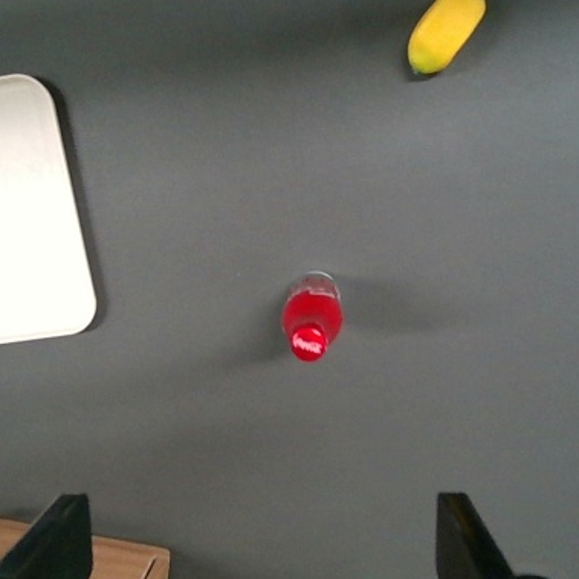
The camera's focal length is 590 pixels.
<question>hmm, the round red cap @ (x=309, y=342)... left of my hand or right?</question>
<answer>right</answer>
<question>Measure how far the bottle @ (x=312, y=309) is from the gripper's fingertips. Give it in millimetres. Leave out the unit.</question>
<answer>325</answer>
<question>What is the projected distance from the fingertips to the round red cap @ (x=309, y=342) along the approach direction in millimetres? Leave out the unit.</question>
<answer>271</answer>
